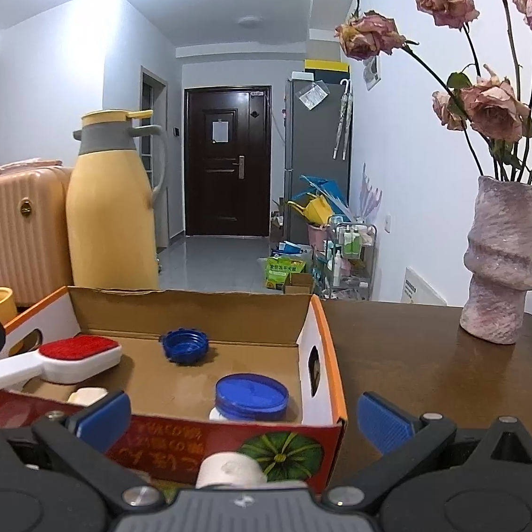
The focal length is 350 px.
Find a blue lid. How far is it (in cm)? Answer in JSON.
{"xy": [256, 397], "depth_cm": 29.4}
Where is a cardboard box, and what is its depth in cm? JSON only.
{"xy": [279, 338], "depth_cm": 42.1}
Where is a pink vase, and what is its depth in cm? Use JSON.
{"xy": [505, 251], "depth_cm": 37.0}
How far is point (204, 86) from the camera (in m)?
3.894
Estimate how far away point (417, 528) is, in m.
0.044
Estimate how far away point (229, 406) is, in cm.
28.1
